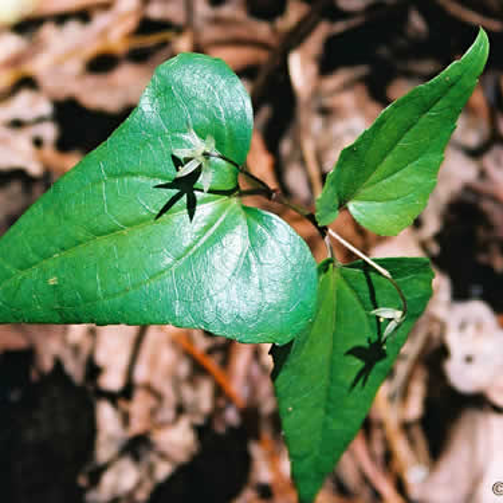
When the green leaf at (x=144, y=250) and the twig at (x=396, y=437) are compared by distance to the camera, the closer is the green leaf.
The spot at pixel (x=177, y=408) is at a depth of 0.25 m.
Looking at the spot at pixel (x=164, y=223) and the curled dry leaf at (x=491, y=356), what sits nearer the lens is the spot at pixel (x=164, y=223).
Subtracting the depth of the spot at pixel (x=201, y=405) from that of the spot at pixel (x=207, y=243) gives -0.09 m.
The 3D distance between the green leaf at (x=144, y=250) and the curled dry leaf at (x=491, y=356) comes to 0.12 m.
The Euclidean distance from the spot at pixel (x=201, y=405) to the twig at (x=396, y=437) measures 0.06 m.
